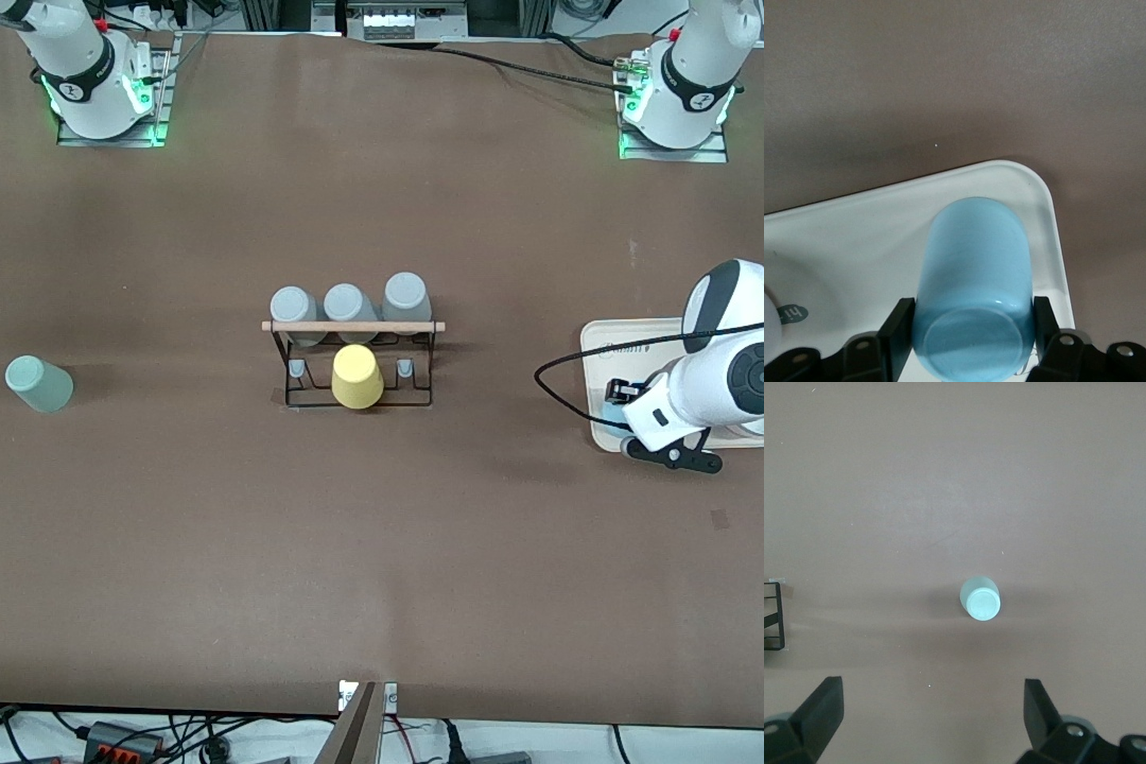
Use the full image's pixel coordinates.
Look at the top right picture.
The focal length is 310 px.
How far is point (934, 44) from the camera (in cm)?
17.6
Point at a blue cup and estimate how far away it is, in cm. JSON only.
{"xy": [972, 295], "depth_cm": 13.0}
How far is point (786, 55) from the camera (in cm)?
17.4
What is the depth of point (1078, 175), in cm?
20.6
